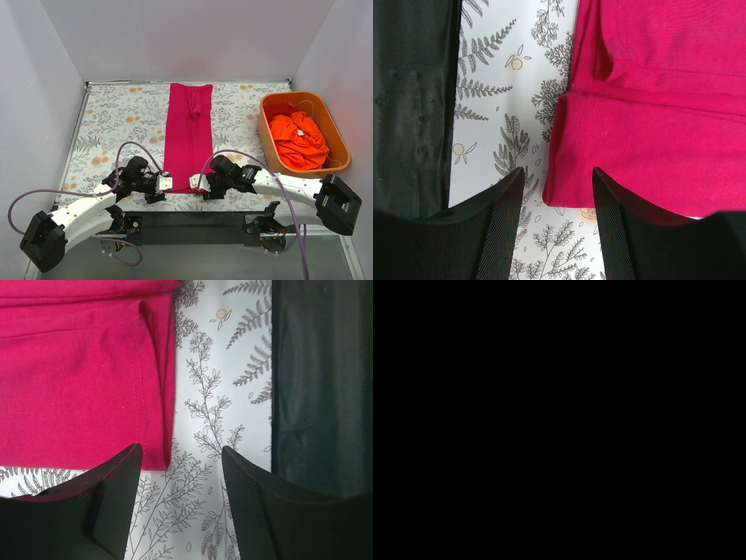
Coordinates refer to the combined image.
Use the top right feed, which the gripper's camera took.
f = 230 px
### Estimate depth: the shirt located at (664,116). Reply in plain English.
The shirt located at (664,116) lies at roughly 7 inches from the camera.

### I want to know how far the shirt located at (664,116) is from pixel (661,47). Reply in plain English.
Measured point to point, the shirt located at (664,116) and pixel (661,47) are 2 inches apart.

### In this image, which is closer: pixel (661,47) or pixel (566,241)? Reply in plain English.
Pixel (661,47) and pixel (566,241) differ in depth, and the closer of them is pixel (661,47).

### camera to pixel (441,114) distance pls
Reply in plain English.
Judging by eye, pixel (441,114) is 6 inches from the camera.

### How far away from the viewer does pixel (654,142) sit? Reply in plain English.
From the viewpoint of this photo, pixel (654,142) is 7 inches away.

